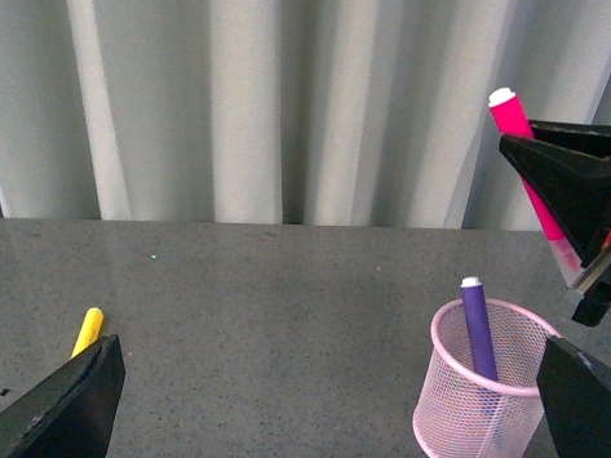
* **distance from camera to the spot at pixel x=172, y=267:** 22.1 in
* **nearer to lens (the spot at pixel x=610, y=438 / the spot at pixel x=124, y=186):** The spot at pixel x=610, y=438
* **greater camera distance (the spot at pixel x=420, y=138, the spot at pixel x=610, y=410):** The spot at pixel x=420, y=138
* **the spot at pixel x=610, y=410 / the spot at pixel x=186, y=392 distance:** 14.6 in
* **the spot at pixel x=186, y=392 or the spot at pixel x=32, y=48 in front:** The spot at pixel x=186, y=392
